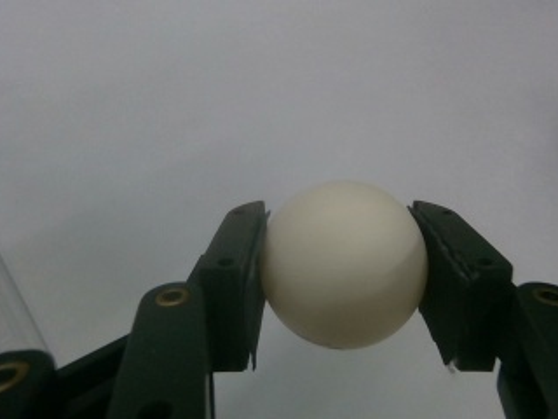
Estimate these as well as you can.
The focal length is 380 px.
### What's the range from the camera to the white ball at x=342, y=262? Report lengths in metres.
0.069

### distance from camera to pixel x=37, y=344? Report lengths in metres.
0.166

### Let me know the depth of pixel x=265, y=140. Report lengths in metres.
0.234

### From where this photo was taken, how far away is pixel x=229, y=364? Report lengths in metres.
0.079

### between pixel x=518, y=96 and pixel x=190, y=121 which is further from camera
pixel x=518, y=96

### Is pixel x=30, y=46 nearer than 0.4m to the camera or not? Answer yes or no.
yes

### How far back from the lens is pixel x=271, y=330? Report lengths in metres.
0.188

